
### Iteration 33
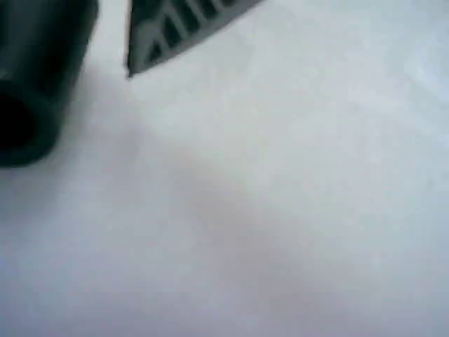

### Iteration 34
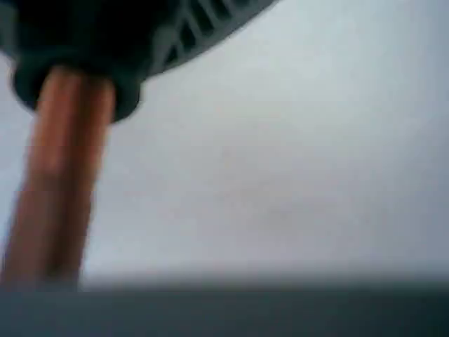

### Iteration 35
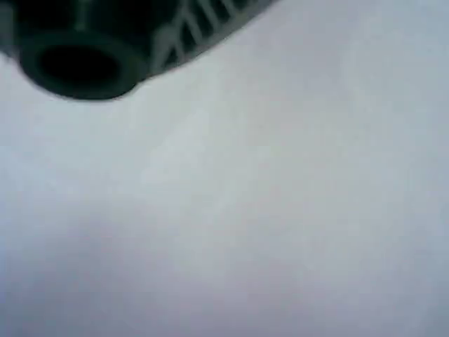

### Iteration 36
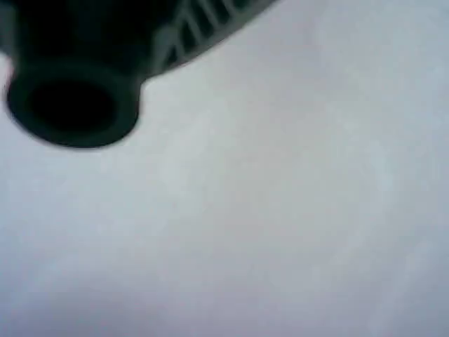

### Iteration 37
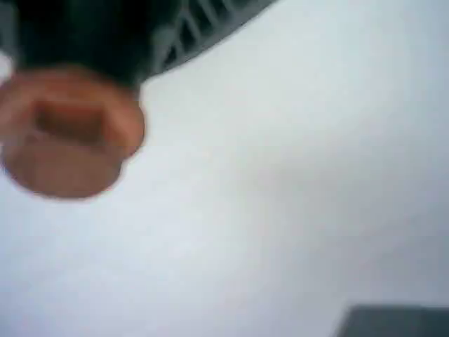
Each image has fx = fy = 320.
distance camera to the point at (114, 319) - 20 centimeters
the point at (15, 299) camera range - 22 centimeters
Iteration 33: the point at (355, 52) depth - 11 centimeters
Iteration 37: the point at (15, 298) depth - 22 centimeters
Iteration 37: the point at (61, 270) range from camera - 23 centimeters
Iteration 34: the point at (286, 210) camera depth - 26 centimeters
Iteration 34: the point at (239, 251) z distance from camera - 24 centimeters
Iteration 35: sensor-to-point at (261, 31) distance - 16 centimeters
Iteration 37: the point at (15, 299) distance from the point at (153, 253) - 10 centimeters
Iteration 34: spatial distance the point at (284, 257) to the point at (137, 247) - 11 centimeters
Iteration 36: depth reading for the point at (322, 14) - 17 centimeters
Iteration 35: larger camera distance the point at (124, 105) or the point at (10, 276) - The point at (10, 276)
